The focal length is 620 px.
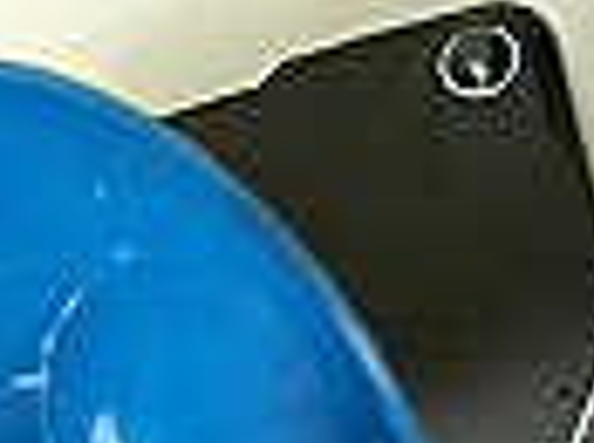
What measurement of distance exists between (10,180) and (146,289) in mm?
47

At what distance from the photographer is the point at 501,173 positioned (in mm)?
422

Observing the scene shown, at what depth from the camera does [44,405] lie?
0.19 metres

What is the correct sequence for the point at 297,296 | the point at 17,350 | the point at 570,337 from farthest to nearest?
the point at 570,337 → the point at 17,350 → the point at 297,296

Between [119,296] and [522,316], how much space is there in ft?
0.96

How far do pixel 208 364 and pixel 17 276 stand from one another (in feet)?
0.21

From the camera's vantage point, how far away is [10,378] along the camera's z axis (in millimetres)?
186

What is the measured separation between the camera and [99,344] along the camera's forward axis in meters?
0.18

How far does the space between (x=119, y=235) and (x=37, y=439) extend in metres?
0.07

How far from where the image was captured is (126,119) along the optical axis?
131 millimetres

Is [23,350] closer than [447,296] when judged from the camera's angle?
Yes

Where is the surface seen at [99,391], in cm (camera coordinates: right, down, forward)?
(-5.9, 5.1, 18.2)

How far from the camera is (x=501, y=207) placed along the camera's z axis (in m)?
0.42

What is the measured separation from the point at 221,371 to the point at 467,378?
27.1cm

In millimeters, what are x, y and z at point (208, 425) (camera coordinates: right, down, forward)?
(-24, 56, 167)

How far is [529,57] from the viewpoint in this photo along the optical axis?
43.7 centimetres

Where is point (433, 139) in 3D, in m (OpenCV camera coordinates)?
(0.097, -0.058, 0.444)

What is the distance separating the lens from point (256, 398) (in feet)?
0.53

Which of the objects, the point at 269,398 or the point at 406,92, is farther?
the point at 406,92

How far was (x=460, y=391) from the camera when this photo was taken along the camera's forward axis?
39.6 cm

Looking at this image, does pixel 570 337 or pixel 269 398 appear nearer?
pixel 269 398

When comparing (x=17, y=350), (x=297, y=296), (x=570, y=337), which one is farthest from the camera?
(x=570, y=337)

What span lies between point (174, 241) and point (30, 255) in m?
0.04
